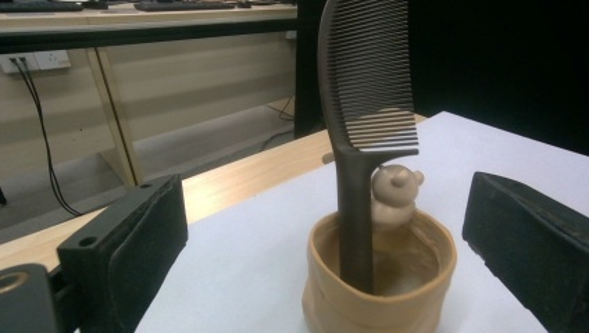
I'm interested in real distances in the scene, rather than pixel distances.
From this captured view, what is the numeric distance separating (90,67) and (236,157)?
2.524 feet

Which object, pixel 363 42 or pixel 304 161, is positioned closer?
pixel 363 42

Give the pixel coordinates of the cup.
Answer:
(378,276)

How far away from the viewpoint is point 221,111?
1.495 meters

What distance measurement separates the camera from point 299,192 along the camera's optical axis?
319 mm

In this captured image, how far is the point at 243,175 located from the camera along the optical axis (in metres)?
0.379

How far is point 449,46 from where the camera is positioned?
2.870ft

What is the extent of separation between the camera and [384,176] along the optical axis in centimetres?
16.7

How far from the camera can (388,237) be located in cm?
19.2

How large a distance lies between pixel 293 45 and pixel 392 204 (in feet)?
5.222

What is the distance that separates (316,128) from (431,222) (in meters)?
1.291

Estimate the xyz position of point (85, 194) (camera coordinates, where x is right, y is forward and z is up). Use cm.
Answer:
(-92.6, 132.3, -12.5)

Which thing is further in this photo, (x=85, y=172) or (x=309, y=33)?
(x=85, y=172)

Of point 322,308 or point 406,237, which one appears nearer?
point 322,308

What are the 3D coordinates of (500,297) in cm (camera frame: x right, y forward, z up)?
(15.0, 21.8, -9.6)

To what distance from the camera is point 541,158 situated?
1.302 feet

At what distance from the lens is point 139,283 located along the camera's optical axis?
0.224 ft

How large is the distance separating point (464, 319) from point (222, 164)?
146.1cm
